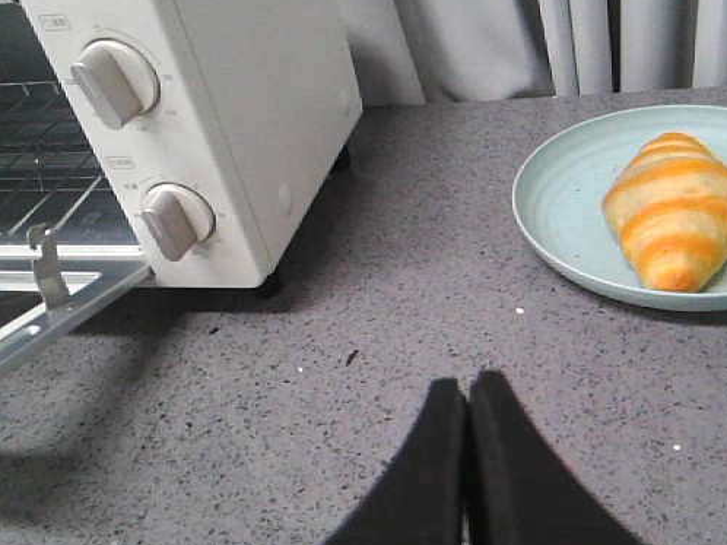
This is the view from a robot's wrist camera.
To line up with the golden-brown striped bread, the gripper must shift right.
Depth-wise, along the approach, the golden-brown striped bread lies in front of the fingers by 25.8 cm.
